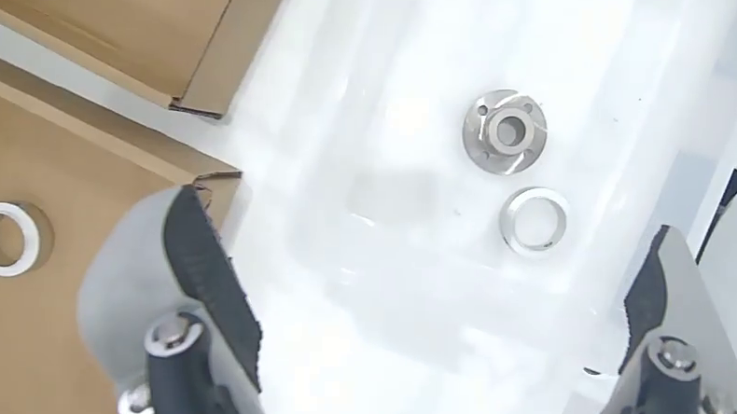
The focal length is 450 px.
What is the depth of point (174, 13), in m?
0.282
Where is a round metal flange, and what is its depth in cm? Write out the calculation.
Location: (505, 132)
Opposite edges: (505, 89), (505, 174)
Span in pixels = 174 - 89 = 85 px
Real span ~ 5.6 cm
Depth = focal length * real span / span in pixels = 450 * 5.6 / 85 = 29.6 cm
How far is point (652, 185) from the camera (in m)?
0.315
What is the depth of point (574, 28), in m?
0.299
